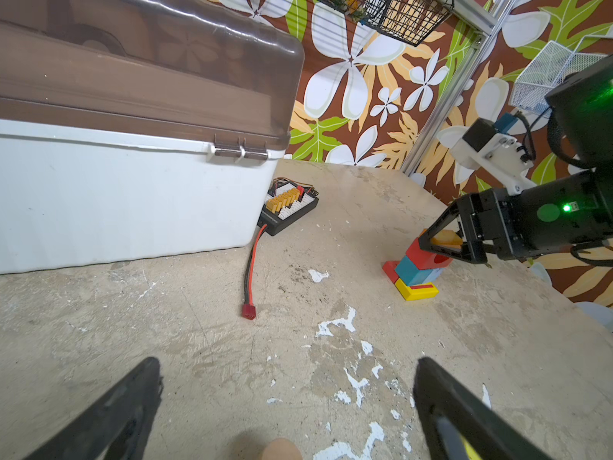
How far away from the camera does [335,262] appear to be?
37.6 centimetres

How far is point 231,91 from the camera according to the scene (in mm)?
198

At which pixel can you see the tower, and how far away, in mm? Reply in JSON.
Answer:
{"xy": [417, 265], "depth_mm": 358}

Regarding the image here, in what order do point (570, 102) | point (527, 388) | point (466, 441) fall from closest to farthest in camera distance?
point (466, 441) → point (570, 102) → point (527, 388)

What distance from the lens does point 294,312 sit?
285 mm

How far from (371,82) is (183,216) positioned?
1.918 ft

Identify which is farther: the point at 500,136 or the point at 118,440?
the point at 500,136

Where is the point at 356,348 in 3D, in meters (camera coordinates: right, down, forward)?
(0.052, 0.118, 0.281)

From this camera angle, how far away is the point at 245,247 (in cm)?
33.1

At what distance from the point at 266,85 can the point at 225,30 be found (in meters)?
0.047

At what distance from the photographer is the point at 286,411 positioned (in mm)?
210

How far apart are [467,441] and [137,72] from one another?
0.233 meters

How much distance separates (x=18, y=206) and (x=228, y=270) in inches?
7.10

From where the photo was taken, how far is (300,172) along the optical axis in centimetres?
57.1

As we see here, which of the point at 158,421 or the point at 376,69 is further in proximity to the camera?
the point at 376,69

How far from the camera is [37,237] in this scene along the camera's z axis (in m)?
0.189

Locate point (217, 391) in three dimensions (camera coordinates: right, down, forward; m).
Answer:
(-0.071, 0.120, 0.201)

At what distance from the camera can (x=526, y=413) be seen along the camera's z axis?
30.2cm
